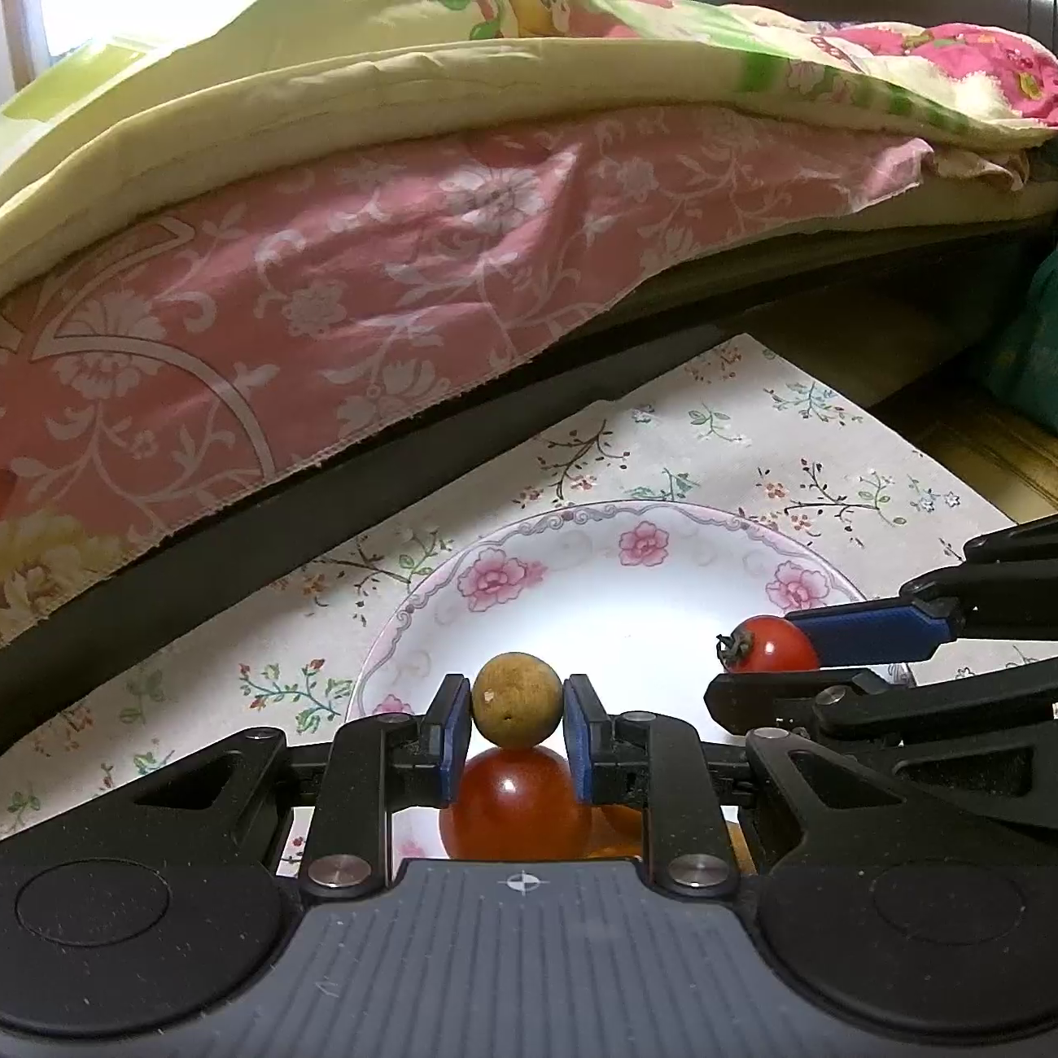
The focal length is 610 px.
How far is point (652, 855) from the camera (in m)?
0.063
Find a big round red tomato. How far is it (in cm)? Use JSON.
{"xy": [514, 802], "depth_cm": 14.3}
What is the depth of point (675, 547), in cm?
22.3
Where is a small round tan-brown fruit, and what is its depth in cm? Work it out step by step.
Pixel: (517, 698)
Edges: (517, 652), (517, 749)
Span in pixels = 749 − 652 = 97 px
Real span ≈ 2.5 cm
Depth = focal length × real span / span in pixels = 610 × 2.5 / 97 = 15.7 cm
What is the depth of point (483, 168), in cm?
21.3
